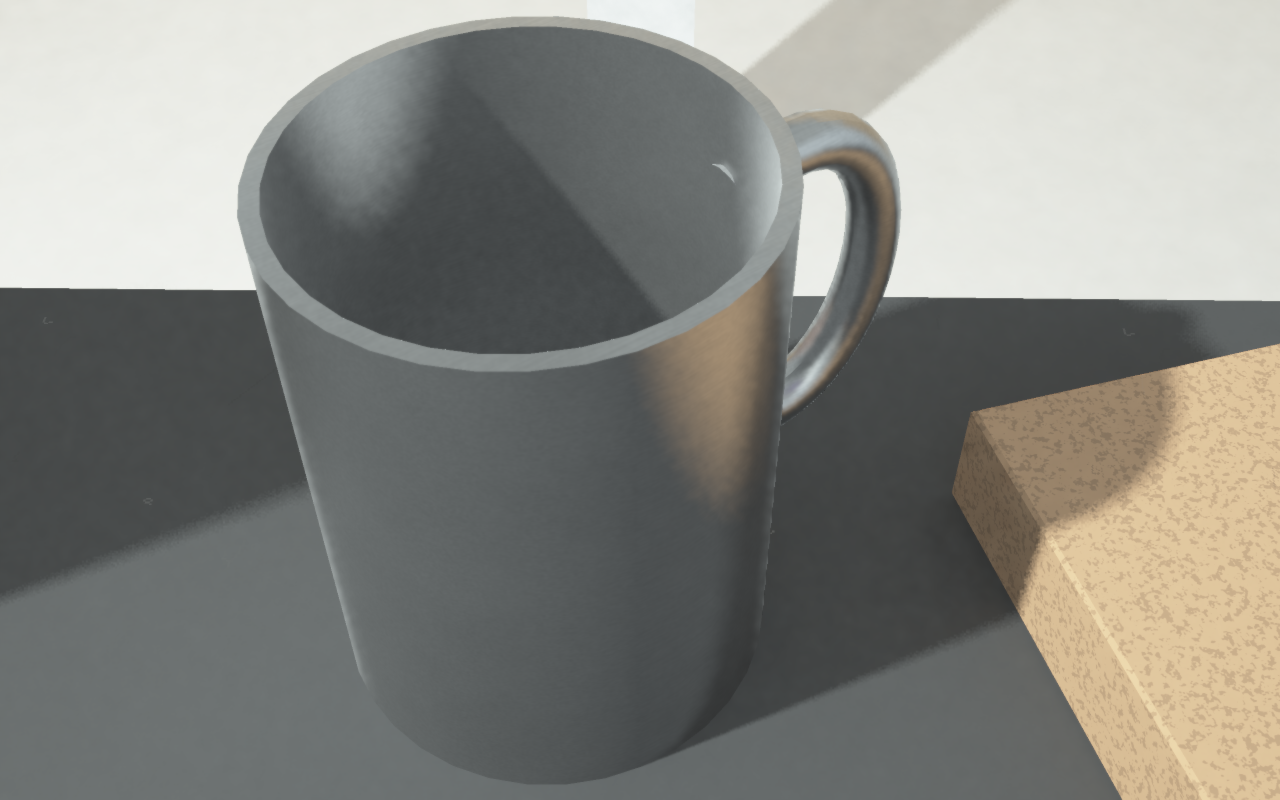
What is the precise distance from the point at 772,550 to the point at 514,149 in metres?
0.095

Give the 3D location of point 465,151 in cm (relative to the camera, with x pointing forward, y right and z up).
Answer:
(24.4, -2.9, 4.2)

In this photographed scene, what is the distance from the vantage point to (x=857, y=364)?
322 mm

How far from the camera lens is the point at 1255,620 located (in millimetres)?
244

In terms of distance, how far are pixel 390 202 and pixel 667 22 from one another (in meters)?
1.274

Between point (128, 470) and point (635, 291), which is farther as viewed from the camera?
point (128, 470)

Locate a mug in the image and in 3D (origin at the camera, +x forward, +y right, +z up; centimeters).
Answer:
(567, 479), at (19.3, -1.0, -1.1)

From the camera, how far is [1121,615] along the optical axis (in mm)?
245

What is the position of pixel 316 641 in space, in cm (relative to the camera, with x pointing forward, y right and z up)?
(27.3, -6.1, -4.5)

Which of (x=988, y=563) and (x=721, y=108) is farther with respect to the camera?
(x=988, y=563)

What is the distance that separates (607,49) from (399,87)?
0.109ft

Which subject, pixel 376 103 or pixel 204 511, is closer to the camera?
pixel 376 103

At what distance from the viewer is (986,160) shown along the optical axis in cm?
182.3

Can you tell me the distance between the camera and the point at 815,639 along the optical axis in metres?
0.273

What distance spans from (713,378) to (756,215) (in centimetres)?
4.2

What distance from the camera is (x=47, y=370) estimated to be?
1.056 ft

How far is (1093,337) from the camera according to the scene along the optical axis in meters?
0.327

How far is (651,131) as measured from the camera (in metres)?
0.238
